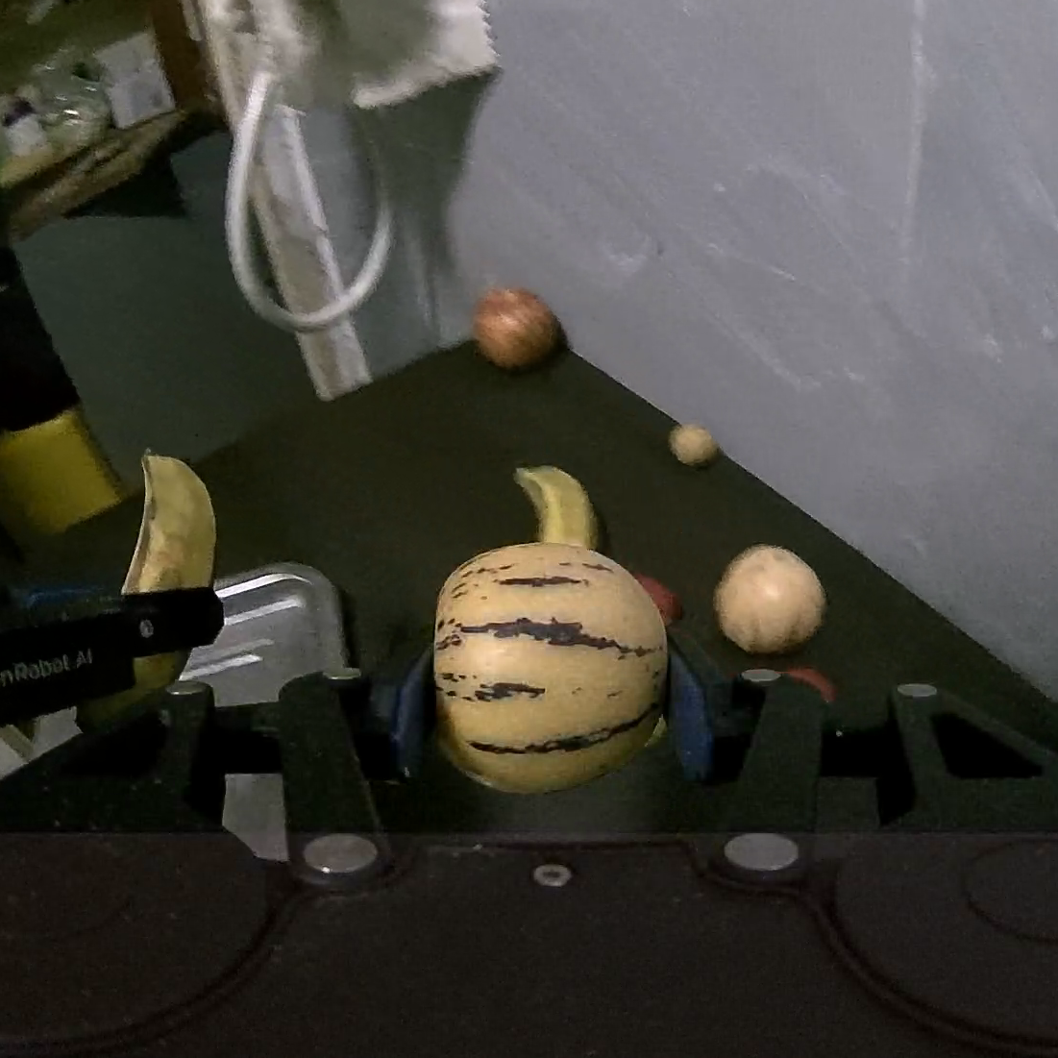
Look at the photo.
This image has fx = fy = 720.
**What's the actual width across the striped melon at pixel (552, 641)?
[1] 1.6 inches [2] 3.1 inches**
1

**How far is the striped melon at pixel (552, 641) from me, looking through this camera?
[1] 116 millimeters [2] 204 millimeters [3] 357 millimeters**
1

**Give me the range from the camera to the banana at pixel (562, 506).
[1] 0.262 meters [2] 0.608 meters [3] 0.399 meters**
3

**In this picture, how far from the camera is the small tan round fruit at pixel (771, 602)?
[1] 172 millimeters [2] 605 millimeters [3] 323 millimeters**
3

